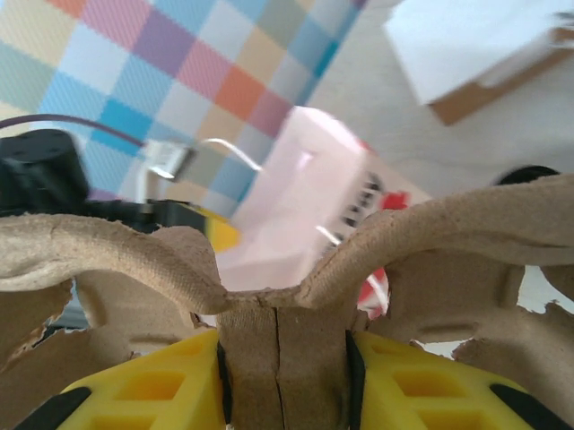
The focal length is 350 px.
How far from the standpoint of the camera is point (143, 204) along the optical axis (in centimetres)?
33.4

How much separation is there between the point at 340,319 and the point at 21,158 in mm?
325

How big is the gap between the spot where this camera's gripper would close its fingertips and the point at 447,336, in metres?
0.044

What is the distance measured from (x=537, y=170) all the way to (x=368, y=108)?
33.3cm

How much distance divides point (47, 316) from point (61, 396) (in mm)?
48

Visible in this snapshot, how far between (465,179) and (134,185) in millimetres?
604

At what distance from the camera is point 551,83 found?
0.419 m

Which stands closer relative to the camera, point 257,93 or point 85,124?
point 85,124

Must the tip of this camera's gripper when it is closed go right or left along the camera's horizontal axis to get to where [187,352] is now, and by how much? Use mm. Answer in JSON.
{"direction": "left", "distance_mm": 22}

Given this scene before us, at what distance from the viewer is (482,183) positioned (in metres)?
0.441

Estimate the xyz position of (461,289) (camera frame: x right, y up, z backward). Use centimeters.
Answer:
(4.4, -1.8, -8.5)

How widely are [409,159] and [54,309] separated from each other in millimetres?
515

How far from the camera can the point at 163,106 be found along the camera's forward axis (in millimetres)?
683

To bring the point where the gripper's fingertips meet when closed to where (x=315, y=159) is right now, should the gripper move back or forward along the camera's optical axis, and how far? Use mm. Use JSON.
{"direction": "forward", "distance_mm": 214}

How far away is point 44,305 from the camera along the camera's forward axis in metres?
0.096

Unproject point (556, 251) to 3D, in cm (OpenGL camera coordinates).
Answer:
(5.2, -0.7, -6.7)

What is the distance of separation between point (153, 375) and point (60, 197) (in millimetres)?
306

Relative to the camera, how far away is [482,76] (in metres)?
0.427

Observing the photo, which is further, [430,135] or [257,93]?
[257,93]

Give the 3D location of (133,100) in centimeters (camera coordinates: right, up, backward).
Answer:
(-27.8, 21.5, -65.2)

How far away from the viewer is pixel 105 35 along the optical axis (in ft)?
1.922

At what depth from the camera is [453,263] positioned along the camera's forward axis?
0.264ft

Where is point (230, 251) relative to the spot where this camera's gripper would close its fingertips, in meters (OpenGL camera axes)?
(-0.051, 0.002, -0.243)

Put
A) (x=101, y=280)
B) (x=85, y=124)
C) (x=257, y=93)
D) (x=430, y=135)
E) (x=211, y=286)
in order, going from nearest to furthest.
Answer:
(x=211, y=286)
(x=101, y=280)
(x=430, y=135)
(x=85, y=124)
(x=257, y=93)

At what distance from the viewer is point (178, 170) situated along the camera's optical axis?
359mm

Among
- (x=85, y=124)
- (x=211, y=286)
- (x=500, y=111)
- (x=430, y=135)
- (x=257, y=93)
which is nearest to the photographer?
(x=211, y=286)

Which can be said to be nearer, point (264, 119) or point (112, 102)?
point (112, 102)
